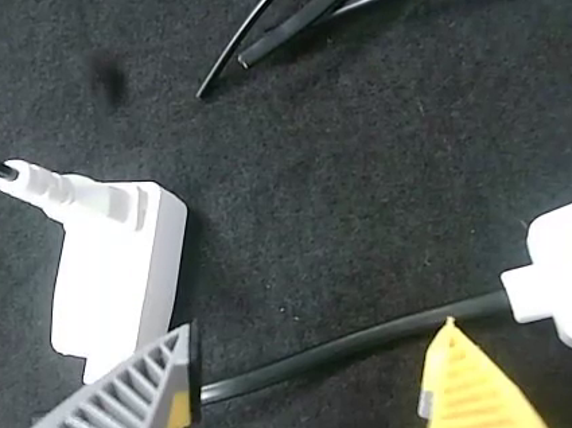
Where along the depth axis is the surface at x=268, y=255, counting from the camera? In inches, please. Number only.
6.5

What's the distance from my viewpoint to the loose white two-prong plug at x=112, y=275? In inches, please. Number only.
6.2

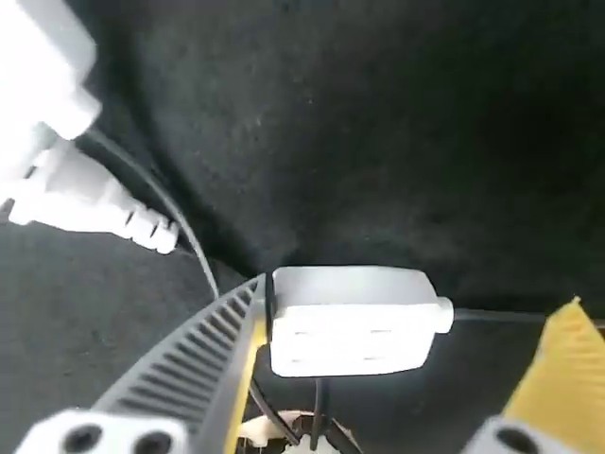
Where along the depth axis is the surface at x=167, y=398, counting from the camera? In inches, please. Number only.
3.2

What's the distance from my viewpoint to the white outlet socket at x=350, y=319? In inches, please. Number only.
4.8

